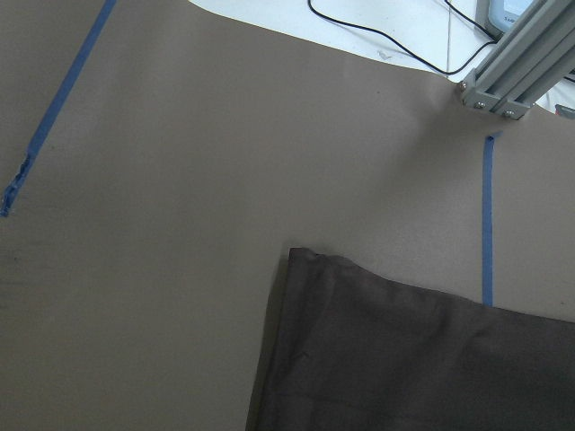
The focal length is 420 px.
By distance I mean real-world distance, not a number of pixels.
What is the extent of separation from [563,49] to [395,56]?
0.876 feet

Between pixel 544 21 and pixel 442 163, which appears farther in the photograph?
pixel 442 163

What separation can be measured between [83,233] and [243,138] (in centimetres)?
15.4

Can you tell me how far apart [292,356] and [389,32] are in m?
0.50

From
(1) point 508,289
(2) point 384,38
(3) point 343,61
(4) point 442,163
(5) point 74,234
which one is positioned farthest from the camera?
(2) point 384,38

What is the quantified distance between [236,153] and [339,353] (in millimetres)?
189

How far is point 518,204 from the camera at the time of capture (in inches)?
15.96

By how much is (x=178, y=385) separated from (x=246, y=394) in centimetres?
4.9

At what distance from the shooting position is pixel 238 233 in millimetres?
344

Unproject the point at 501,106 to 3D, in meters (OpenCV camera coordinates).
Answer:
(0.217, -0.114, 0.425)

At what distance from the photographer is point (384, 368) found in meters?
0.32

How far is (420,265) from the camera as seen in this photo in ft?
1.19

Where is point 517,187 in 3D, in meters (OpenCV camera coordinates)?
(0.226, -0.030, 0.412)

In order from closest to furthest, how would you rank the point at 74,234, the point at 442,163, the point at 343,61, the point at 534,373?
the point at 74,234 < the point at 534,373 < the point at 442,163 < the point at 343,61

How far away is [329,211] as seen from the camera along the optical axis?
0.37 m

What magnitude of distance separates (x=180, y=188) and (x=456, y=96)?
0.30 meters

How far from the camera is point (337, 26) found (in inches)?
23.53

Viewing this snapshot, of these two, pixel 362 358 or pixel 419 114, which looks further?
pixel 419 114

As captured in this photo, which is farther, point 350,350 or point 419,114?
point 419,114

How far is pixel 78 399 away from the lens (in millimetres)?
279

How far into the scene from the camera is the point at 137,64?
38.8 centimetres

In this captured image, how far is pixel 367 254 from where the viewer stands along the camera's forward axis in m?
0.36

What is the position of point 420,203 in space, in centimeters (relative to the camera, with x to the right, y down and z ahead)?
(12.3, -1.4, 38.6)
